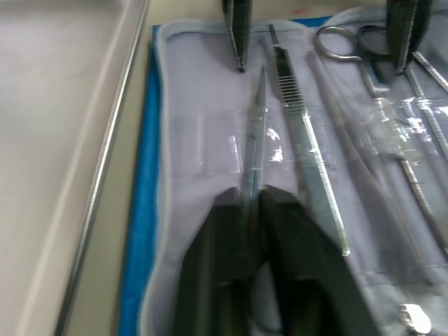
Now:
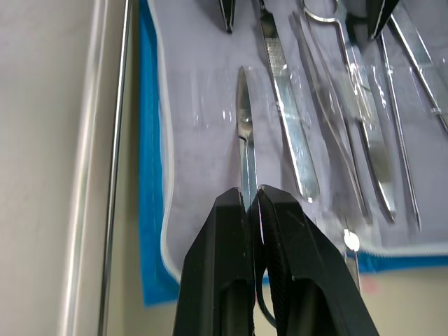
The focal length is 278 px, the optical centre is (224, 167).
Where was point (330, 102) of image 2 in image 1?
[359, 137]
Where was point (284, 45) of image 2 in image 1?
[301, 83]
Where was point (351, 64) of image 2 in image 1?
[379, 98]
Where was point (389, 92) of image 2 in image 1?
[430, 125]
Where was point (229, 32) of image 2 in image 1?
[242, 72]
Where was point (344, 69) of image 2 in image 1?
[372, 104]
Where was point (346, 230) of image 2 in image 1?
[404, 305]
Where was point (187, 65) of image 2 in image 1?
[194, 107]
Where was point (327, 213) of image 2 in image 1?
[374, 277]
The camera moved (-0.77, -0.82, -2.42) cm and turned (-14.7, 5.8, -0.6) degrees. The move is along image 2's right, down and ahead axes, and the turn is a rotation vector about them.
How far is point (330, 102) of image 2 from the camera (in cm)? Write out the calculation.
In image 1: (359, 137)
Lens distortion: small
With the camera's turn undone = (359, 137) rotated by (14.7, -5.8, 0.6) degrees = (333, 65)
Parallax in y = 65 − 102 = -37 px
Pixels from centre = 65 − 167 = -102 px
Depth = (focal length × move down − pixels from centre × move ahead) ÷ parallax = (278 × (-0.82) − (-102) × (-2.42)) ÷ (-37) = (-227.96 − 246.84) ÷ (-37) = -474.8 ÷ (-37) = 12.8 cm
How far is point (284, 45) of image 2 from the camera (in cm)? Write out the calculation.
In image 1: (301, 83)
Lens distortion: small
With the camera's turn undone = (301, 83) rotated by (14.7, -5.8, 0.6) degrees = (280, 1)
Parallax in y = 1 − 45 = -44 px
Pixels from centre = 1 − 167 = -166 px
Depth = (focal length × move down − pixels from centre × move ahead) ÷ parallax = (278 × (-0.82) − (-166) × (-2.42)) ÷ (-44) = (-227.96 − 401.72) ÷ (-44) = -629.68 ÷ (-44) = 14.3 cm
